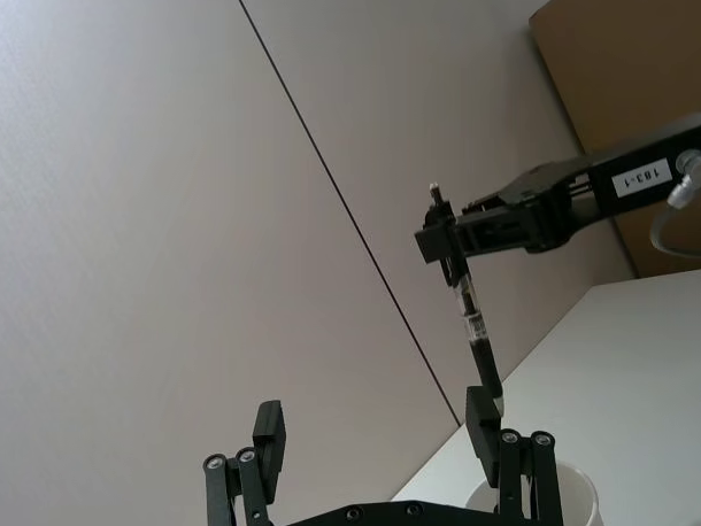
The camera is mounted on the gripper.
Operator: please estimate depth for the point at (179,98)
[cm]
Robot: 51.3 centimeters.
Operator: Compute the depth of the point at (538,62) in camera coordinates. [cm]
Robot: 91.2 centimeters.
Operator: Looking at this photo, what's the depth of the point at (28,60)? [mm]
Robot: 441 millimeters.
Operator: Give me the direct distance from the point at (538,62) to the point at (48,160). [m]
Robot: 0.883 meters.
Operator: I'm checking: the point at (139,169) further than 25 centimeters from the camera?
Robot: Yes.
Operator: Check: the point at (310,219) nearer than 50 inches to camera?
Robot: Yes.
